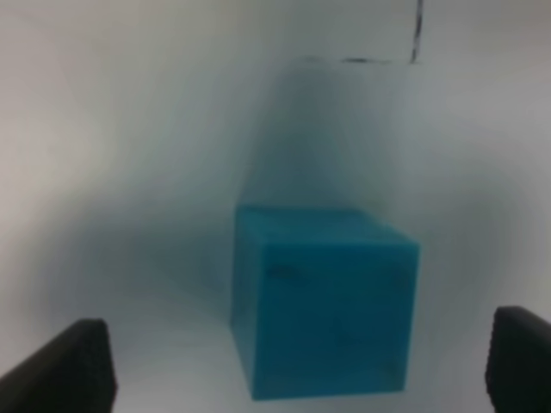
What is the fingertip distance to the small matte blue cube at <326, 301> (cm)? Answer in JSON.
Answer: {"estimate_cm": 1.3}
